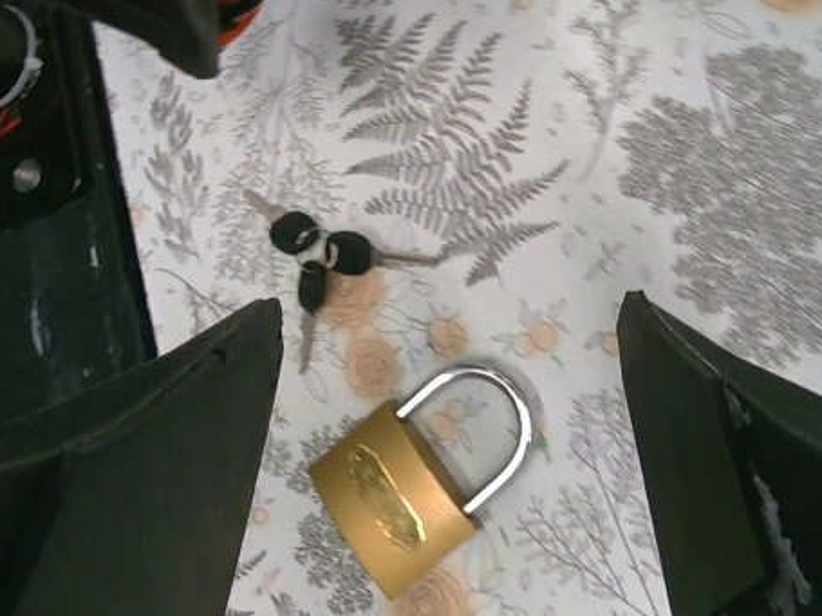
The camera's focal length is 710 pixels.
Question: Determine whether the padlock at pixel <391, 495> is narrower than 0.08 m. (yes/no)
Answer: yes

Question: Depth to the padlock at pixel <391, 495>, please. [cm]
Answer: Its depth is about 29.7 cm.

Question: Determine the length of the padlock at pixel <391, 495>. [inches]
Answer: Around 3.8 in, longest side.

